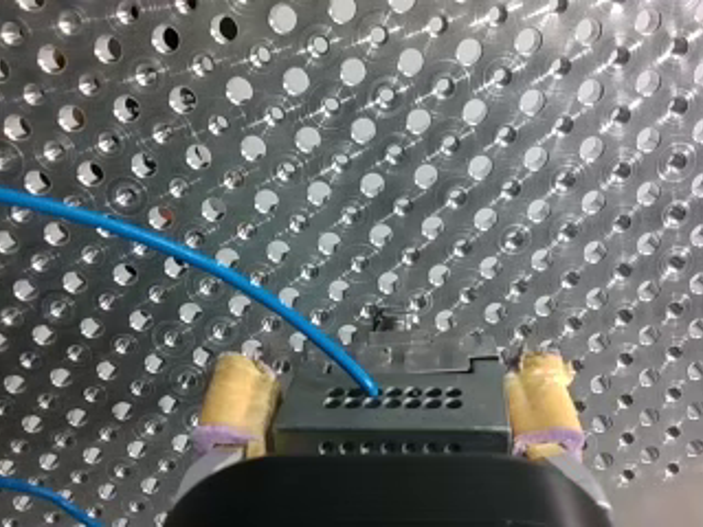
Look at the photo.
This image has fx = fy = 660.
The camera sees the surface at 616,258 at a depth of 0.246 m.
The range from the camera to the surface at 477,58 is 0.221 m.
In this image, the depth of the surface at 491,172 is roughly 0.235 m.
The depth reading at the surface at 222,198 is 0.241 m.
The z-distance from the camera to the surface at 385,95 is 0.226 m.
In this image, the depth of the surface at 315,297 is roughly 0.255 m.
